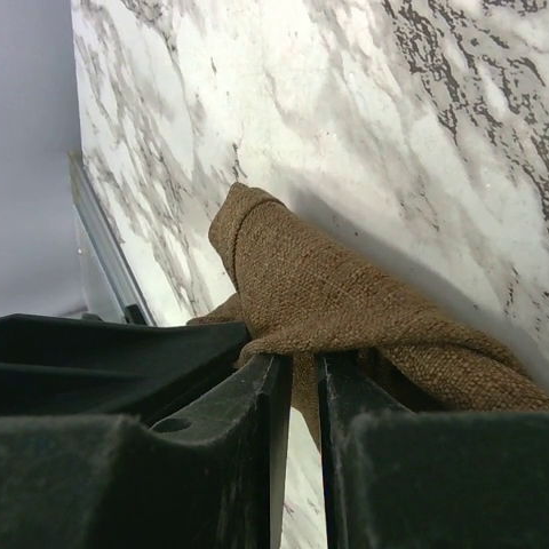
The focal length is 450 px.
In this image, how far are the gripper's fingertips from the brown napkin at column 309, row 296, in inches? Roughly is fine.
1 in
